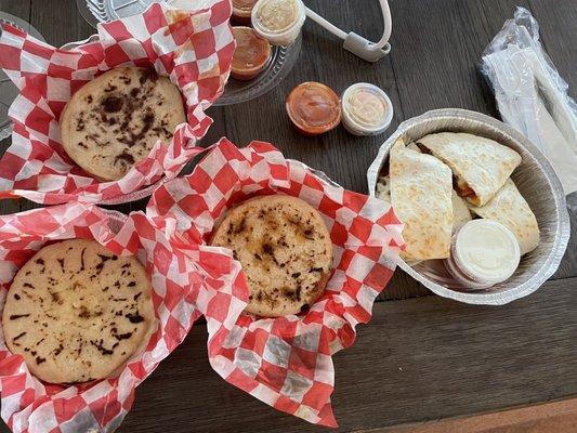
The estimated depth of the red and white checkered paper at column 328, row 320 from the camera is 29.4 in.
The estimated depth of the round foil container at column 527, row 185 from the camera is 34.0 in.
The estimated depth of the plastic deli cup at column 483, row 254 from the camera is 31.8 in.
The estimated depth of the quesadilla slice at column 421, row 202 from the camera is 31.6 in.
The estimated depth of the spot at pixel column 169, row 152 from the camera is 29.0 in.
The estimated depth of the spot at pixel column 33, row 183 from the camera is 30.2 in.
